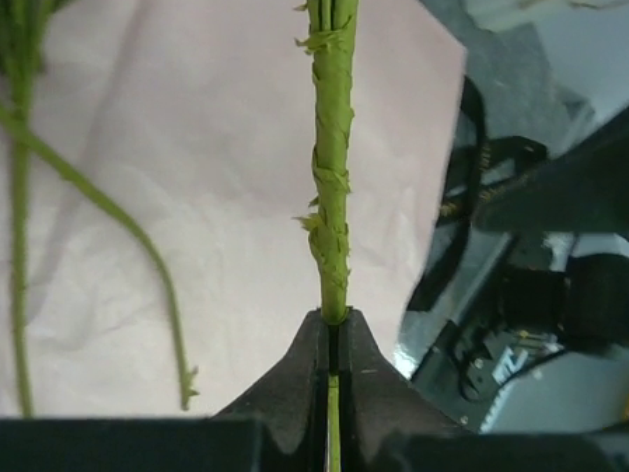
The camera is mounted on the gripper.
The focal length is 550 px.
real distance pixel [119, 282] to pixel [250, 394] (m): 0.247
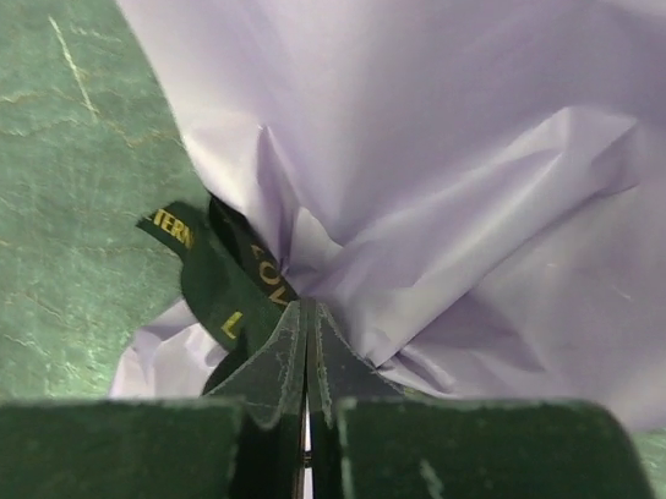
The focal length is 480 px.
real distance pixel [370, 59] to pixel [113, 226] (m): 0.202
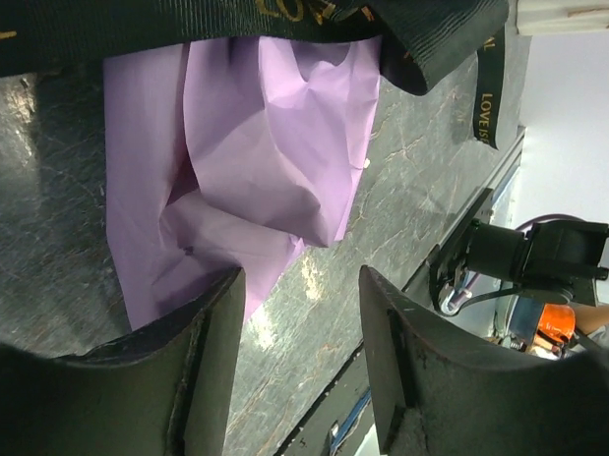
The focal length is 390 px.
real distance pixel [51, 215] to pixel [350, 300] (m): 0.209
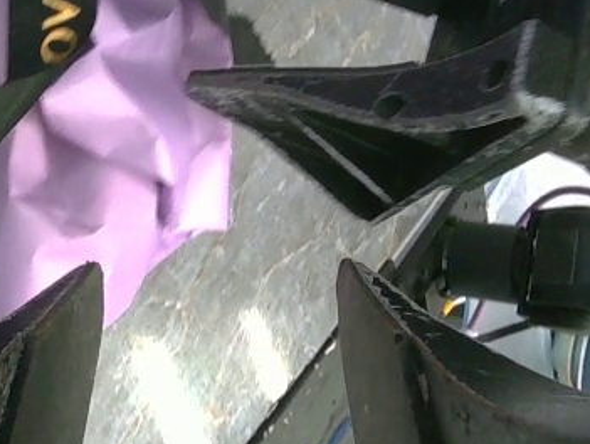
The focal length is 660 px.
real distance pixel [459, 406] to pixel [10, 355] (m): 0.060
